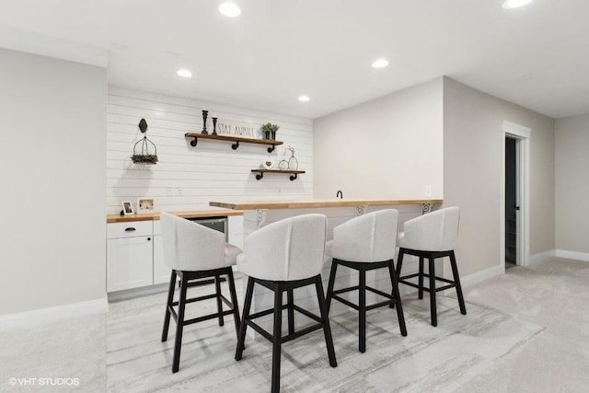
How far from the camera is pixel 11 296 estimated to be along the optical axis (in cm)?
264

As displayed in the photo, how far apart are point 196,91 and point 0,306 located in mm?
2948

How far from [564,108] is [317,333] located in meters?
5.16

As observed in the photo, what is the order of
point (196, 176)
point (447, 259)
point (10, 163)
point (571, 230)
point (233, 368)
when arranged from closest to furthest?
point (233, 368), point (10, 163), point (447, 259), point (196, 176), point (571, 230)

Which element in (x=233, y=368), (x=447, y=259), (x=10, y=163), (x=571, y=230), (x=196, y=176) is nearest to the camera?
(x=233, y=368)

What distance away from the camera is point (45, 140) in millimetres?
2756

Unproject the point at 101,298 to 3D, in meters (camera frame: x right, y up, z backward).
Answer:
(-1.88, -1.00, -3.00)

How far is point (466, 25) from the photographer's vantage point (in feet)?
7.95

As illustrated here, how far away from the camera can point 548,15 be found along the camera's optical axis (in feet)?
7.47

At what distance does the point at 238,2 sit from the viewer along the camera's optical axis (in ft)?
7.03

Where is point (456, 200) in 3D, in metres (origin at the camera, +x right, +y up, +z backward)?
(1.88, -0.04, -3.59)

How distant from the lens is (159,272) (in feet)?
11.6

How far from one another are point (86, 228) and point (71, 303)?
70 cm

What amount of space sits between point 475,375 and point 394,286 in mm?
730

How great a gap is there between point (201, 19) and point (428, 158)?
2734 mm

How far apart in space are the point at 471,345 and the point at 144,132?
4144mm

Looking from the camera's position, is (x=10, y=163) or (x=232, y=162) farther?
(x=232, y=162)

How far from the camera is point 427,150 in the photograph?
3582 mm

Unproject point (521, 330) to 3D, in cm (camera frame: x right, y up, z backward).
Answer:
(189, -112, -257)

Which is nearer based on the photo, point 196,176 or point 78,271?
point 78,271

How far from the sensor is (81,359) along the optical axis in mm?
2182

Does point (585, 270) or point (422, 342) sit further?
point (585, 270)

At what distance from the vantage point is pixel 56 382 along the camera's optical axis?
1920mm
